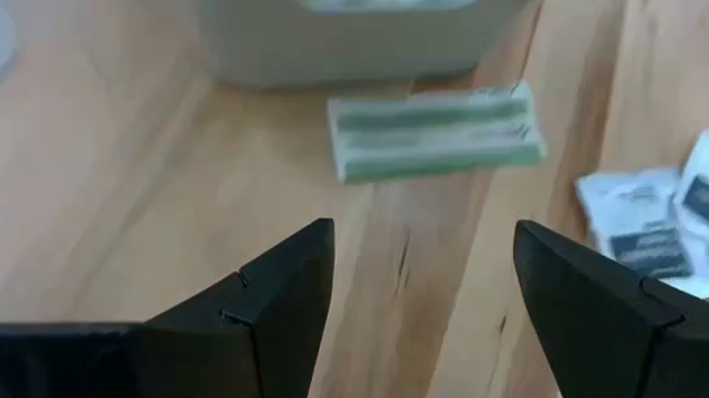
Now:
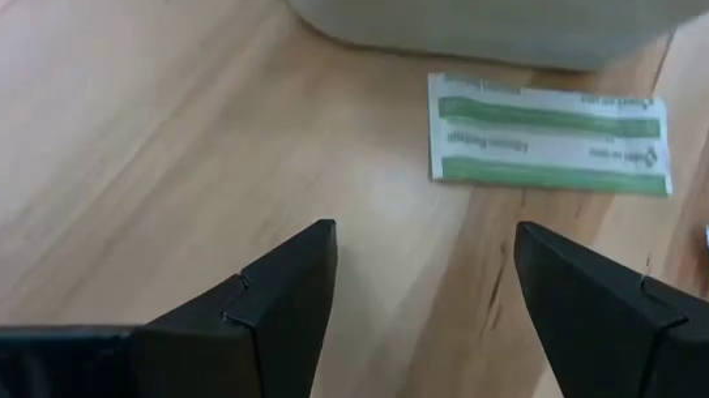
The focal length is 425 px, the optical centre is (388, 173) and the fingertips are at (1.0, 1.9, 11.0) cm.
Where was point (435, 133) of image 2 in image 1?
[337, 145]
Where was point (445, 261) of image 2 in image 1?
[358, 242]
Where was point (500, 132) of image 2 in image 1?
[392, 134]
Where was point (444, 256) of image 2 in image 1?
[357, 238]
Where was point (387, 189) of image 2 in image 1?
[304, 193]
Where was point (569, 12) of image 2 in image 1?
[413, 35]
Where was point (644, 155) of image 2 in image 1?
[517, 130]
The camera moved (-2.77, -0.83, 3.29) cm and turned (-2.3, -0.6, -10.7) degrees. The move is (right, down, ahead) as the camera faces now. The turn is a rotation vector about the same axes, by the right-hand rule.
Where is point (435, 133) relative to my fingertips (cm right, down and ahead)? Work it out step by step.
Same point in image 1: (337, 145)
Lens distortion: small
Corrected for the turn = (337, 145) rotated by (2.3, 0.6, 10.7) degrees = (349, 119)
Disparity in x = 349 − 435 = -86 px
Pixels from centre = 349 − 388 = -39 px
Depth = (focal length × move right − pixels from centre × move ahead) ÷ disparity = (425 × (-2.77) − (-39) × 3.29) ÷ (-86) = (-1177.25 − (-128.31)) ÷ (-86) = -1048.94 ÷ (-86) = 12.2 cm
Right of the camera = (x − centre x) × depth ÷ focal length = (435 − 388) × 12.2 ÷ 425 = 1.3 cm
Down from the camera = (y − centre y) × depth ÷ focal length = (133 − 173) × 12.2 ÷ 425 = -1.1 cm
From the fingertips = (right, down, depth) − fingertips = (1.3, -1.1, 12.2) − (1.0, 1.9, 11.0) = (0.3, -3.0, 1.2) cm
Between the fingers? no
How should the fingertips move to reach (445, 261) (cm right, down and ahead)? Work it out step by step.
Same point in image 1: (358, 242)
Lens distortion: small
Corrected for the turn = (358, 242) rotated by (2.3, 0.6, 10.7) degrees = (352, 218)
Disparity in x = 352 − 445 = -93 px
Pixels from centre = 352 − 388 = -36 px
Depth = (focal length × move right − pixels from centre × move ahead) ÷ disparity = (425 × (-2.77) − (-36) × 3.29) ÷ (-93) = (-1177.25 − (-118.44)) ÷ (-93) = -1058.81 ÷ (-93) = 11.4 cm
Right of the camera = (x − centre x) × depth ÷ focal length = (445 − 388) × 11.4 ÷ 425 = 1.5 cm
Down from the camera = (y − centre y) × depth ÷ focal length = (261 − 173) × 11.4 ÷ 425 = 2.4 cm
From the fingertips = (right, down, depth) − fingertips = (1.5, 2.4, 11.4) − (1.0, 1.9, 11.0) = (0.5, 0.5, 0.4) cm
Between the fingers? yes
